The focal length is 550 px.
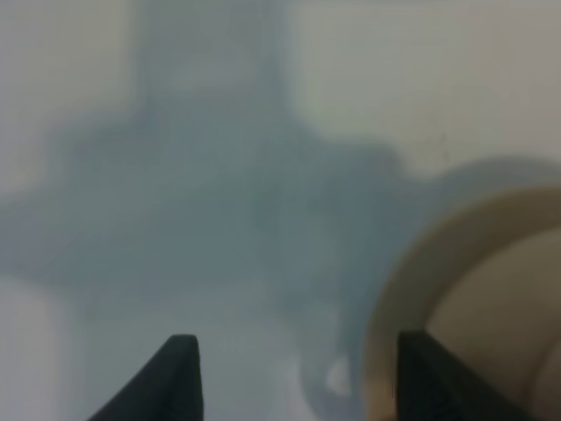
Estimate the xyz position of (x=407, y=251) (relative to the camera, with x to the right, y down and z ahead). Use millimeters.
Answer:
(36, 12, 160)

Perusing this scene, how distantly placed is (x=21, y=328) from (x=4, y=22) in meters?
0.10

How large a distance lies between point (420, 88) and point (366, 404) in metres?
0.09

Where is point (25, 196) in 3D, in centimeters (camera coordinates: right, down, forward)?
(-7.7, -0.4, 16.9)

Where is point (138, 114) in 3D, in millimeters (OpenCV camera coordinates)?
(-44, -30, 172)

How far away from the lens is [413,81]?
0.17m

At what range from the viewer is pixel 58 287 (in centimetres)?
16.4

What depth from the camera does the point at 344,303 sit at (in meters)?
0.16

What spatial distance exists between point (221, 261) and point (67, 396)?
57 mm

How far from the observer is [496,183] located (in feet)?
0.53

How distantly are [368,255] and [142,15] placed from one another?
0.10 meters

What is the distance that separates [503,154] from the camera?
16.3 centimetres

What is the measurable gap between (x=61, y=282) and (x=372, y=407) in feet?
0.32

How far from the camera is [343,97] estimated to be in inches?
6.63

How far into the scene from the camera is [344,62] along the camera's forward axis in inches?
6.70

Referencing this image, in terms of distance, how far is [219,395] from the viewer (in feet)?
0.51

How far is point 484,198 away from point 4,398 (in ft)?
0.49

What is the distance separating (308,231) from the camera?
16.3cm
